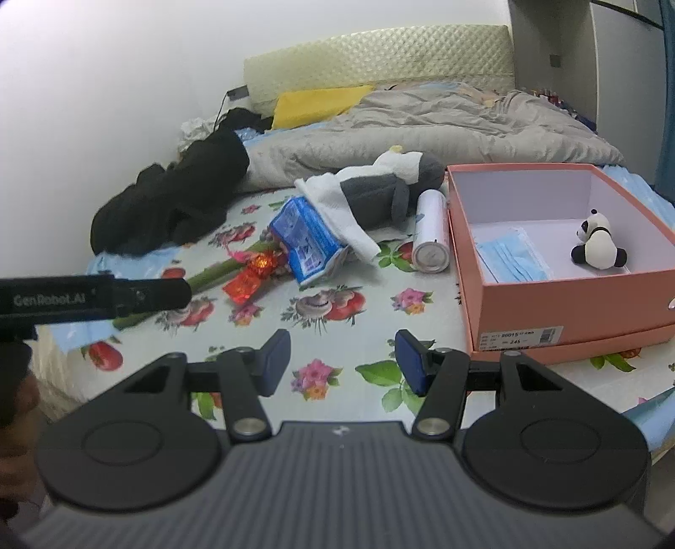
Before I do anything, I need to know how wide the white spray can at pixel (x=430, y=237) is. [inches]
Approximately 2.1 in.
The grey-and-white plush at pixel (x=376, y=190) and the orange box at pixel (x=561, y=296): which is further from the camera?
I'd go with the grey-and-white plush.
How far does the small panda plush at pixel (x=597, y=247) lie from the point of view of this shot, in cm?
Roughly 36.4 cm from the viewpoint.
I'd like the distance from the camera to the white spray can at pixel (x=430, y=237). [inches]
Somewhere near 18.2 in.
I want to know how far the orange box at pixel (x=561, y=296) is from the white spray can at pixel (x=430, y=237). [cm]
Around 24.5 cm, point to point.
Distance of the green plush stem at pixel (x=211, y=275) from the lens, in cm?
I'd estimate 55.6 cm.
